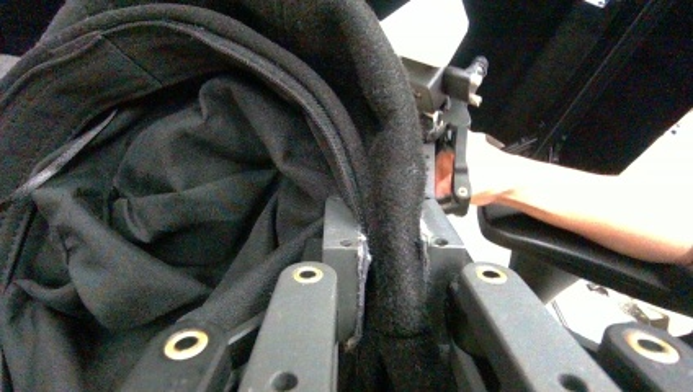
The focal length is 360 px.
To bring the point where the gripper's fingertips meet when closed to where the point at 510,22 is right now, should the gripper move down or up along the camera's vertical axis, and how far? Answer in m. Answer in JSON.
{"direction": "up", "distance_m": 0.558}

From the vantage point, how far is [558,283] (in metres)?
0.390

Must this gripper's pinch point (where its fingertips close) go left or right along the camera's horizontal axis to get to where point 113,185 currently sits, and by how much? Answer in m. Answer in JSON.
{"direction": "left", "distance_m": 0.118}

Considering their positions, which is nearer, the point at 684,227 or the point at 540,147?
the point at 684,227

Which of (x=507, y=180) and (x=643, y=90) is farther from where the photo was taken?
(x=643, y=90)

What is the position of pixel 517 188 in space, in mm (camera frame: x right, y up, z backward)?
(150, 7, -311)

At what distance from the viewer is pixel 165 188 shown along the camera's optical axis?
0.509ft

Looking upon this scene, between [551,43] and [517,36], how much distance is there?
10.4 cm

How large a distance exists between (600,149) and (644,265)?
1.036m

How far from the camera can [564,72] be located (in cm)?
113.3

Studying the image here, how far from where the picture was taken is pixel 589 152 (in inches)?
47.15

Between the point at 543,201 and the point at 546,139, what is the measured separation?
1068 mm

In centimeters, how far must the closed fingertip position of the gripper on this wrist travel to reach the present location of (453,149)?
13.5

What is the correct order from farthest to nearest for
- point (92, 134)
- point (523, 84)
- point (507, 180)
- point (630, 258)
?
point (523, 84), point (630, 258), point (507, 180), point (92, 134)

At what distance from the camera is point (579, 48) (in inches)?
42.19

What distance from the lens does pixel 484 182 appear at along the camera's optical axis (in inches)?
11.68

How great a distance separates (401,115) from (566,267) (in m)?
0.341

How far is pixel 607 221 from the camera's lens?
322 millimetres

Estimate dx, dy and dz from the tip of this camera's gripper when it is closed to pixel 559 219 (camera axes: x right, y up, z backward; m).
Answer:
(0.188, -0.014, -0.213)

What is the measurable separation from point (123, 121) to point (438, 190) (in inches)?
6.82

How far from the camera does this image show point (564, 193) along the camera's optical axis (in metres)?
0.319

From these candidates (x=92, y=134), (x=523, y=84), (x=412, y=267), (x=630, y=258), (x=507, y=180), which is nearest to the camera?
(x=412, y=267)

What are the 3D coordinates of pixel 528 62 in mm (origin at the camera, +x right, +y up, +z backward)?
(603, 442, -1168)

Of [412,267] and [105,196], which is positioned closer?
[412,267]

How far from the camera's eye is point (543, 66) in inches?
45.38

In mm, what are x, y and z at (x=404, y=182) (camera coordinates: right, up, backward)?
(14, 3, -85)

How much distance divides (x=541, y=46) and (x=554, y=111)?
8.91 inches
